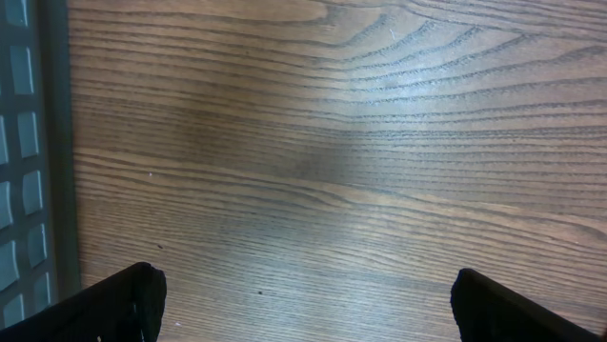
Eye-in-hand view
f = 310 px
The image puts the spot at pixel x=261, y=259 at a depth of 254 millimeters.
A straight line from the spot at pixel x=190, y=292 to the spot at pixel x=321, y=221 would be 131 millimeters long.
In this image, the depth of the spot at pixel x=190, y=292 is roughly 265 millimeters.
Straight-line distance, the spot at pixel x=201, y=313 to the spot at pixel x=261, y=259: 78 millimeters.
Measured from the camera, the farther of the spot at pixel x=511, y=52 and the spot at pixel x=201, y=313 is the spot at pixel x=201, y=313.
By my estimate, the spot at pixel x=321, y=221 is 243 millimeters from the camera.
